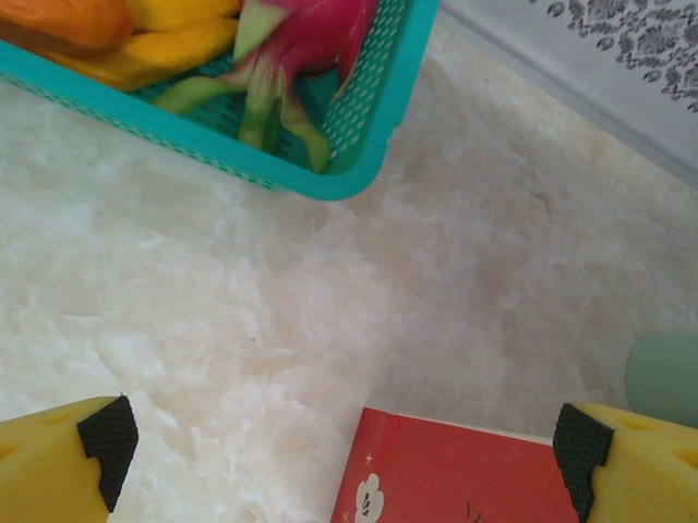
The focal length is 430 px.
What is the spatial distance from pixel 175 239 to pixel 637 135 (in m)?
0.49

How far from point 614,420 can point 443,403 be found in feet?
0.86

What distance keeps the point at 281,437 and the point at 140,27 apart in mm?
292

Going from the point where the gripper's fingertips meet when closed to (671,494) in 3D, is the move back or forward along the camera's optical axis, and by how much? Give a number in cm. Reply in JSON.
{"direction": "back", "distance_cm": 3.0}

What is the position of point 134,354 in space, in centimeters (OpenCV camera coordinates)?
(-13.4, 5.8, 27.6)

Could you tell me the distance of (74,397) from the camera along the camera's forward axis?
262 mm

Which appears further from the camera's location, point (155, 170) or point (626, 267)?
point (626, 267)

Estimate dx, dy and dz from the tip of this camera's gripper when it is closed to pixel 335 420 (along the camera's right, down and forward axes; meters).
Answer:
(-0.005, 0.076, 0.211)

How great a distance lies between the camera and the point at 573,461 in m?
0.09

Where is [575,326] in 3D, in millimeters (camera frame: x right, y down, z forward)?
(209, 55, 381)

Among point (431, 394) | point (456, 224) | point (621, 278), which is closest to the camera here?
point (431, 394)

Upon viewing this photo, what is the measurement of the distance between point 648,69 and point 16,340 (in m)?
0.57

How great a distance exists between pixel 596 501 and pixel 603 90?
489 mm

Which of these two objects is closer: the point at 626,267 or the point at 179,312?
the point at 179,312

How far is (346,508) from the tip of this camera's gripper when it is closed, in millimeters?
216

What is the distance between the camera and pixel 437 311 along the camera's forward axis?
34.5cm

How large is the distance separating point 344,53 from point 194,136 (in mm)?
141

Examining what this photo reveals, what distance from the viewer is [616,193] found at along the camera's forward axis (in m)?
0.43

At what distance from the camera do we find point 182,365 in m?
0.28

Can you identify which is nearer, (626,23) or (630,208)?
(626,23)

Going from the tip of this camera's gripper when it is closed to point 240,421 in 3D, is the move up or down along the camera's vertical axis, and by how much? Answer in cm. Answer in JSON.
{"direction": "down", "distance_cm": 7.0}

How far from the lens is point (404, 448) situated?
21.3 cm

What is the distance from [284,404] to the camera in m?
0.30

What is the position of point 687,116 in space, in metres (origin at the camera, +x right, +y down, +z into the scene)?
(0.358, -0.154, 0.439)

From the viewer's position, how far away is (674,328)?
415mm

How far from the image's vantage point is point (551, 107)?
0.43m

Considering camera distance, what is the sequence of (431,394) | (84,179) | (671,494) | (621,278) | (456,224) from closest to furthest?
(671,494) < (84,179) < (431,394) < (456,224) < (621,278)
